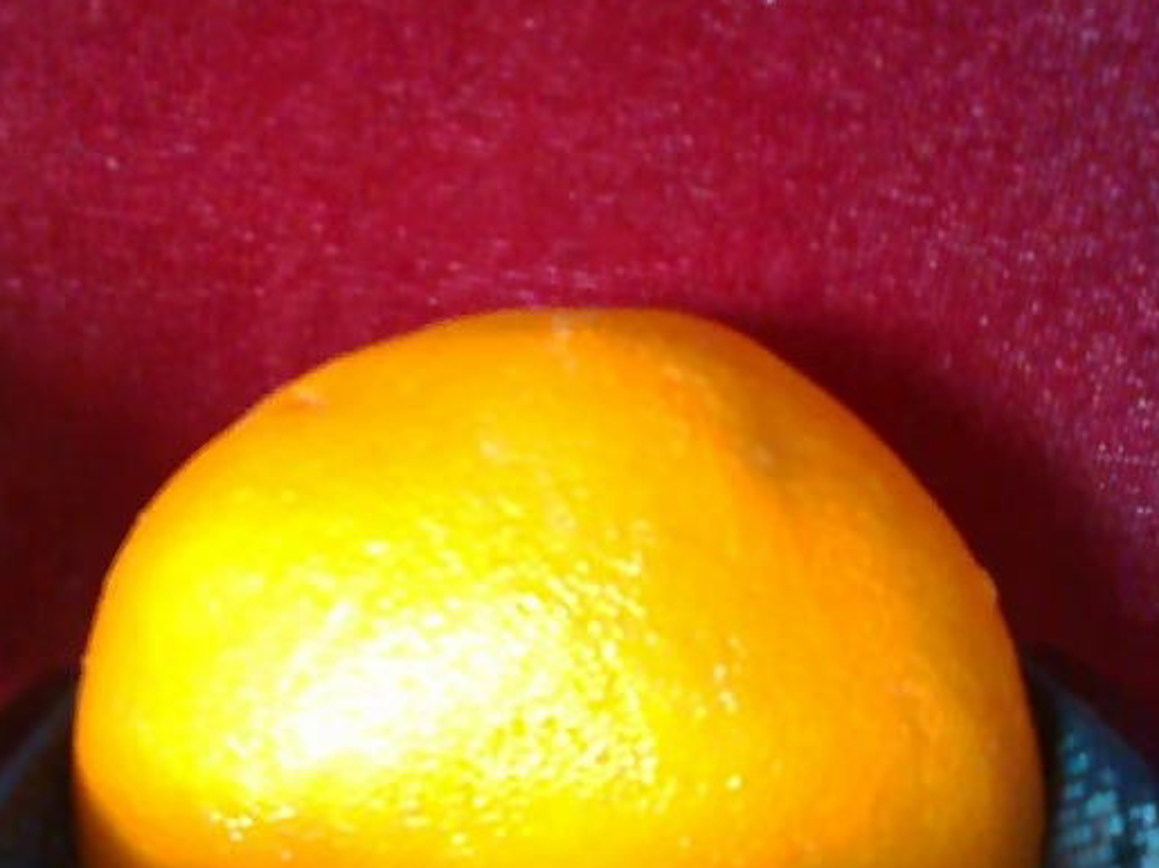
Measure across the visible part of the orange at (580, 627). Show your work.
Real size ≈ 6.7 cm
Edges: (93, 627), (1004, 627)
Size in pixels = 1004 − 93 = 911 px
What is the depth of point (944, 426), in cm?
13.2
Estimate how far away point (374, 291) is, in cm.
13.7
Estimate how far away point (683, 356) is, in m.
0.10
